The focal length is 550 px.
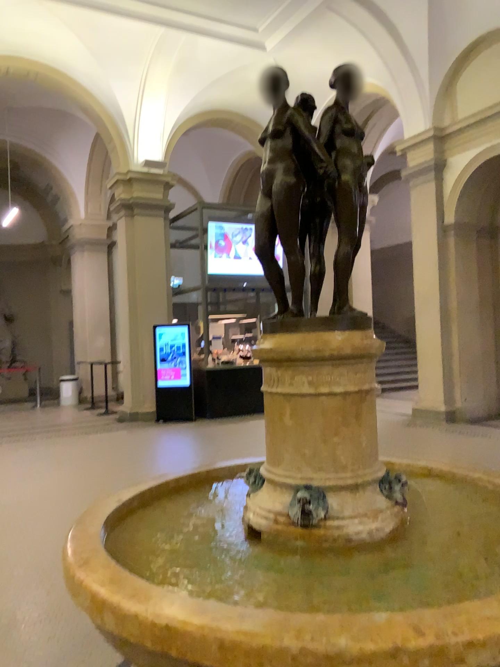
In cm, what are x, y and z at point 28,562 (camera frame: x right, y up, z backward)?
(-150, -161, -378)

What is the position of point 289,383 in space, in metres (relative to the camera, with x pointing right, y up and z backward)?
(0.15, -0.21, -2.06)

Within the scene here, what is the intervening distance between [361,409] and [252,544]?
2.17 feet

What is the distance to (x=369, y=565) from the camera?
1.95m

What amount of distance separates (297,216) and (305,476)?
37.9 inches

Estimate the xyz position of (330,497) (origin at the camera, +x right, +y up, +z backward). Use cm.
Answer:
(29, -62, -199)

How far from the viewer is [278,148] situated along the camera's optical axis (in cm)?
219

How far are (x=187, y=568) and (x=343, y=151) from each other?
1.66 m

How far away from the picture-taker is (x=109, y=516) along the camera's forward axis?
2.31 m

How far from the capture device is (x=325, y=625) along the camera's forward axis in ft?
4.43

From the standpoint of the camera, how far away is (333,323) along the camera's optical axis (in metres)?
2.04

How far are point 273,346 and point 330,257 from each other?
42 cm

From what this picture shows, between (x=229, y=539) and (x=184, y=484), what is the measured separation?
2.25 ft

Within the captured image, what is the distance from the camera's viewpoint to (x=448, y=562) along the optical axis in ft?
6.37

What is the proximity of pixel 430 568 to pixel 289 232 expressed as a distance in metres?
1.30

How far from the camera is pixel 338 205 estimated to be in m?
2.11

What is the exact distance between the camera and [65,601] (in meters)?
3.24

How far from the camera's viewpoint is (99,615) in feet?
5.07
